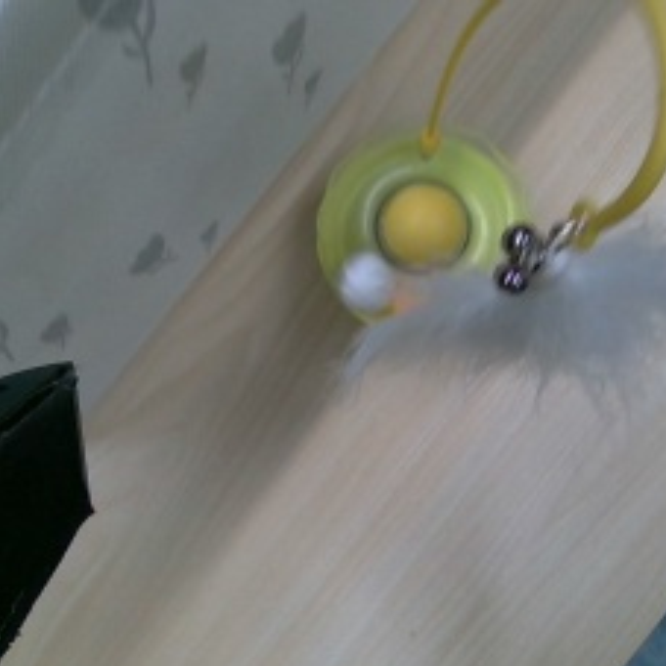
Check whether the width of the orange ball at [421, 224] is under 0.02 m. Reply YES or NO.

NO

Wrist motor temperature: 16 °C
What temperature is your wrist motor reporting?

16 °C

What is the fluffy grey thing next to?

It's next to a round green object with a yellow centre.

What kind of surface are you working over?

It's a pale surface with a wood-grain look.

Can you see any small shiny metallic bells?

Yes, I can.

